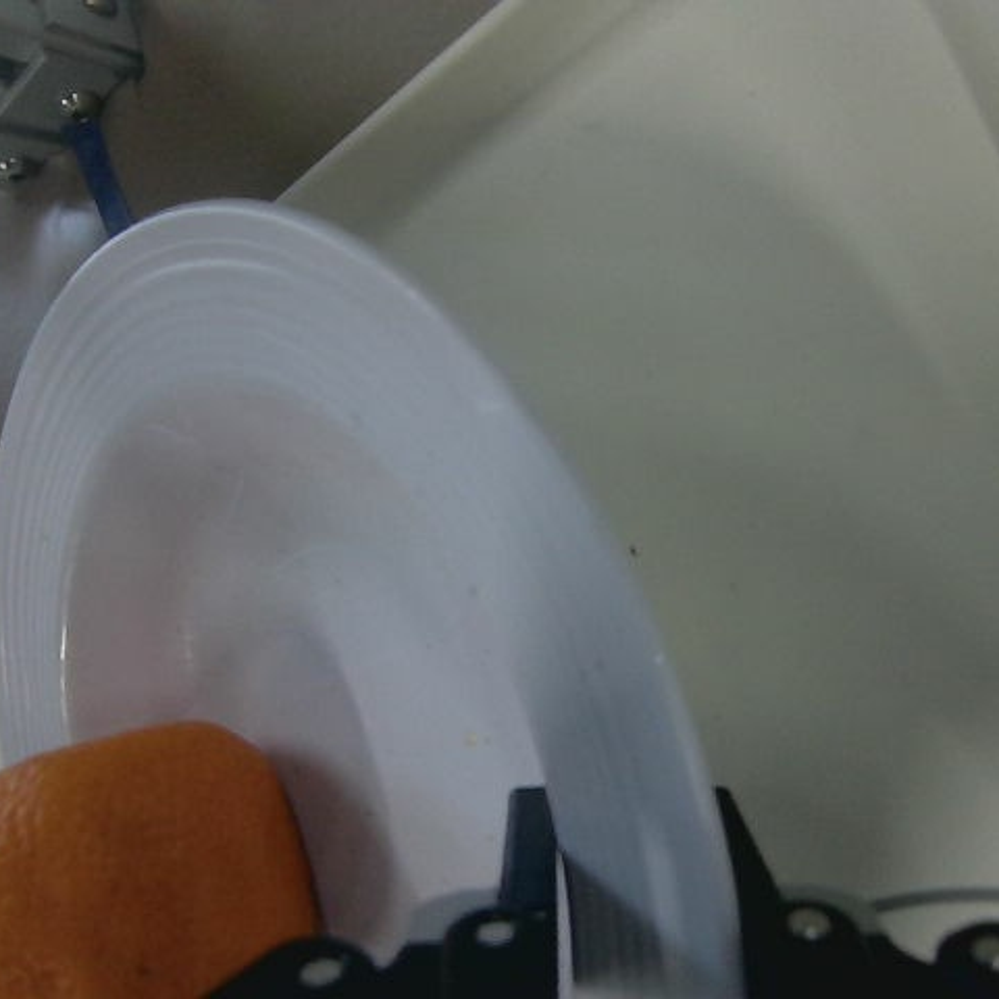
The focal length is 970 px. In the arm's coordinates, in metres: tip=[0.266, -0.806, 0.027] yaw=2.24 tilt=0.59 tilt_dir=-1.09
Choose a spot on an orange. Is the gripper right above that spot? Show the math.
Orange: at (130, 864)
Going straight down, the gripper lands at: (685, 804)
Gap right in the image ≈ -0.091 m
Gap up in the image ≈ -0.011 m
Image right, in the arm's axes = (cos(yaw), sin(yaw)) = (cos(2.24), sin(2.24)) = (-0.620, 0.784)
Image up, in the arm's axes = (-sin(yaw), cos(yaw)) = (-0.784, -0.620)
Move = gap right × image right + gap up × image up = -0.091 × (-0.620, 0.784) + (-0.011) × (-0.784, -0.620) = (0.065, -0.065) m
Target = tip + move = (0.266, -0.806) + (0.065, -0.065) = (0.331, -0.871) m
Distance to move = √(0.065² + (-0.065)²) = 0.092 m
Lined up (within 0.02 m)? 0.092 ≥ 0.02, so no
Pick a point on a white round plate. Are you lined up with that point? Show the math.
White round plate: at (286, 521)
Going straight down, the gripper lands at: (685, 804)
Gap right in the image ≈ -0.084 m
Gap up in the image ≈ 0.055 m
Image right, in the arm's axes = (cos(yaw), sin(yaw)) = (cos(2.24), sin(2.24)) = (-0.620, 0.784)
Image up, in the arm's axes = (-sin(yaw), cos(yaw)) = (-0.784, -0.620)
Move = gap right × image right + gap up × image up = -0.084 × (-0.620, 0.784) + 0.055 × (-0.784, -0.620) = (0.009, -0.100) m
Target = tip + move = (0.266, -0.806) + (0.009, -0.100) = (0.275, -0.906) m
Distance to move = √(0.009² + (-0.100)²) = 0.100 m
Lined up (within 0.02 m)? 0.100 ≥ 0.02, so no
